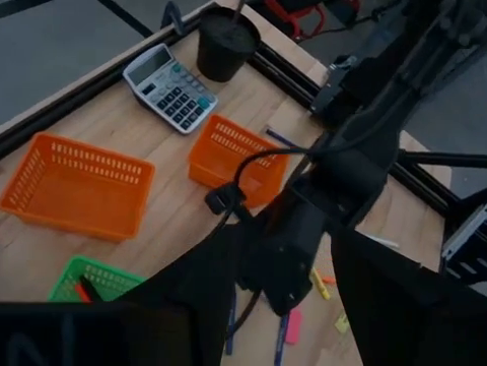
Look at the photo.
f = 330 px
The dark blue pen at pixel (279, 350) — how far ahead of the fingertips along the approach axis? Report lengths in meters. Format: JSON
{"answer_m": 0.266}
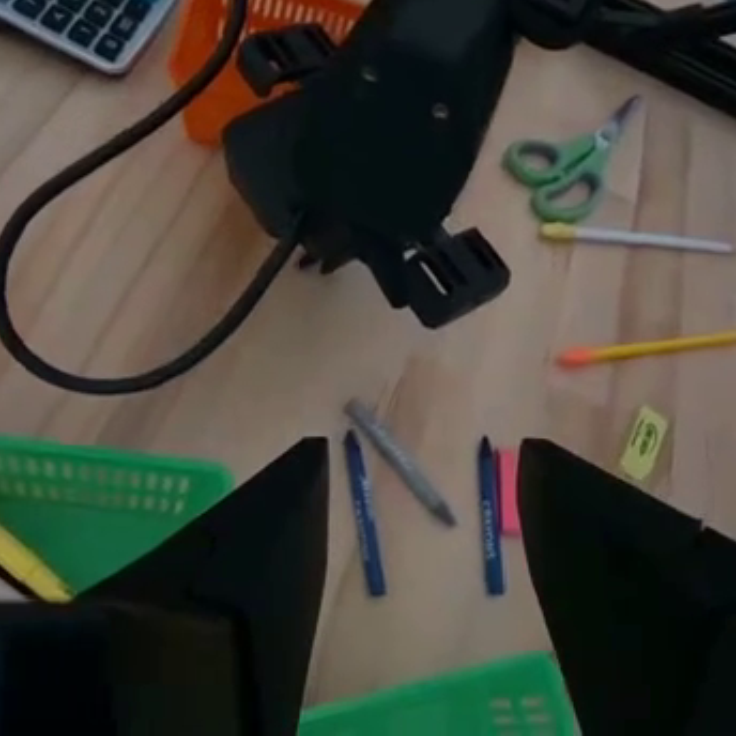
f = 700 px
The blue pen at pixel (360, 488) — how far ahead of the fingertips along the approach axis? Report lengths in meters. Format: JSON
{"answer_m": 0.228}
